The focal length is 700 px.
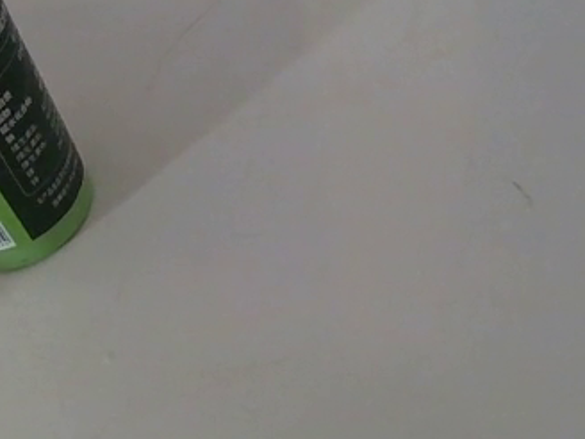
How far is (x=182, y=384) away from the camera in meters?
0.176

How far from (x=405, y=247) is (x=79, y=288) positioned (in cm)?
9.3

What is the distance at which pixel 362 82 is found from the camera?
0.781 feet

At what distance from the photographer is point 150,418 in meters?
0.171

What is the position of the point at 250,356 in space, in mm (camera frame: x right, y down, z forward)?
(-11, 35, 179)

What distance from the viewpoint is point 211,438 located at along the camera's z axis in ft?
0.544

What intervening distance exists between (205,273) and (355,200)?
49 mm

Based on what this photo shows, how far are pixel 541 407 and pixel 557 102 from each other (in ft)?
0.337

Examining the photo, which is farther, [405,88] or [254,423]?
[405,88]

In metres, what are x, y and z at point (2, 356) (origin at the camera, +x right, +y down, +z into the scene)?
(-0.079, 0.037, 0.187)

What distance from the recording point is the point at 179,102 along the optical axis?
0.797 ft

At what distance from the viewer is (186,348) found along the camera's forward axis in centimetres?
18.2

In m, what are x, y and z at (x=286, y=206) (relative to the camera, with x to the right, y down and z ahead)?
(-0.002, -0.004, 0.208)

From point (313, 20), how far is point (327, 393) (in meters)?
0.148

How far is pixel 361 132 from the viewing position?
224 mm

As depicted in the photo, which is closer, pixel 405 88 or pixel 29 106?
pixel 29 106

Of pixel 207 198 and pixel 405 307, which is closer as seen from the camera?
pixel 405 307

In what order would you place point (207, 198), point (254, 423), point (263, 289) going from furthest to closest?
point (207, 198), point (263, 289), point (254, 423)

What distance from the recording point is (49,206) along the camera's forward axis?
19.7 cm

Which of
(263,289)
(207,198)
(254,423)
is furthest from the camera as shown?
(207,198)

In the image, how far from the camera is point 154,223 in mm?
210

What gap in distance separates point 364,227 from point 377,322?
0.031 meters

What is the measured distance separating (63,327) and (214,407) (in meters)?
0.051
